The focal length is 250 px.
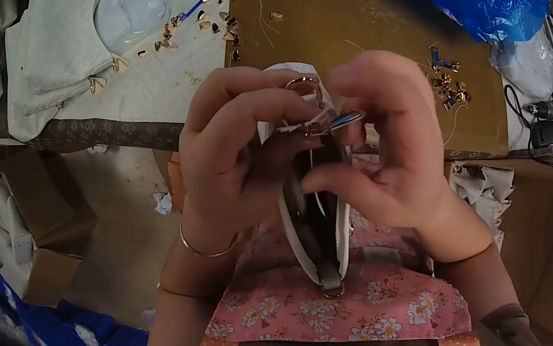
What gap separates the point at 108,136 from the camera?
351 mm

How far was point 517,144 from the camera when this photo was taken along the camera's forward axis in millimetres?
298

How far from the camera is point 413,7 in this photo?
11.26 inches

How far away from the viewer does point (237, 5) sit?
0.30m

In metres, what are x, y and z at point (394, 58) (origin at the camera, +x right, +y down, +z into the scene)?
(0.059, -0.057, 0.107)

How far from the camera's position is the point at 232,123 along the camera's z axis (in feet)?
0.38

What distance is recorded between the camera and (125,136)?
34.9cm

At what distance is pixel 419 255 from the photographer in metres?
0.30

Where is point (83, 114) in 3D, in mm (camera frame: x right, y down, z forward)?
(-336, -94, 331)

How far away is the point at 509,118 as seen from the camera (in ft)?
0.96

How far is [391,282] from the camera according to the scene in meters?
0.20

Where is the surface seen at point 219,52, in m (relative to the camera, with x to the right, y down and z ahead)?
(-0.081, -0.167, 0.317)
